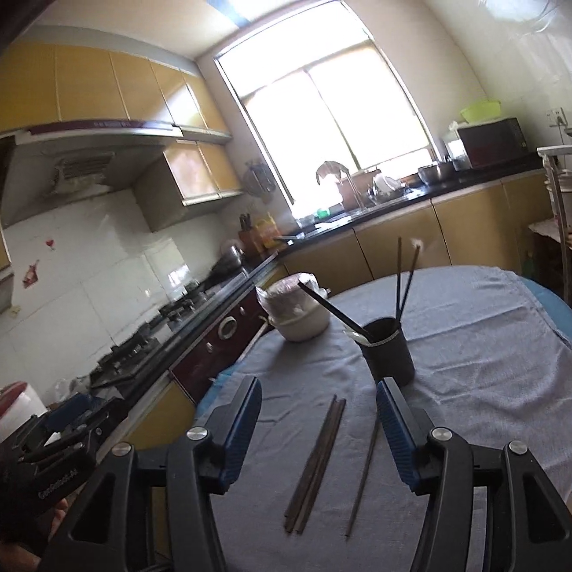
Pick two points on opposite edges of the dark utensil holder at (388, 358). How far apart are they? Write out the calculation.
Physical size: about 7.0 cm
Edge pixels: (366, 361), (407, 346)
Apparent size = sqrt((407 - 366)^2 + (361 - 346)^2) = 44 px
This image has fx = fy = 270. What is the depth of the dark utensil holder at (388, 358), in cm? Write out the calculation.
Depth = focal length * physical size / apparent size = 270 * 7.0 / 44 = 43.0 cm
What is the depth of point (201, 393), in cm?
70.2
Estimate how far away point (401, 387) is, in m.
0.43
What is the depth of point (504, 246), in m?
1.14
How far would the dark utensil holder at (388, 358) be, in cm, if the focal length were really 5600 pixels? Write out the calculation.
Depth = focal length * physical size / apparent size = 5600 * 7.0 / 44 = 890.9 cm
